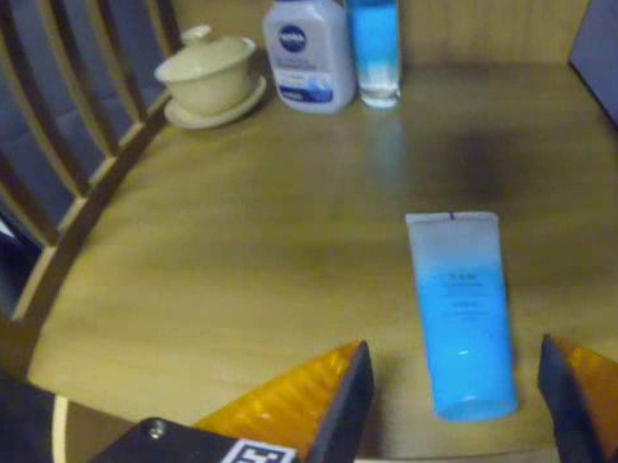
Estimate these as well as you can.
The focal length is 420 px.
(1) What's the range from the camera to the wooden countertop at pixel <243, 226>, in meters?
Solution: 0.264 meters
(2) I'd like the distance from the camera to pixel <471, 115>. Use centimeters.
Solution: 29.5 centimeters
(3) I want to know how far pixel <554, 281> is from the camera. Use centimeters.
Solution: 18.4 centimeters
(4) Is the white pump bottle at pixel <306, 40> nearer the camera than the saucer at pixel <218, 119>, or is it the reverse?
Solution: the white pump bottle
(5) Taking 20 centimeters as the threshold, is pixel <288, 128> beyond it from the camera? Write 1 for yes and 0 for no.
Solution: 1
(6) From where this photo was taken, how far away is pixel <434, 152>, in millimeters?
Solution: 274 millimeters
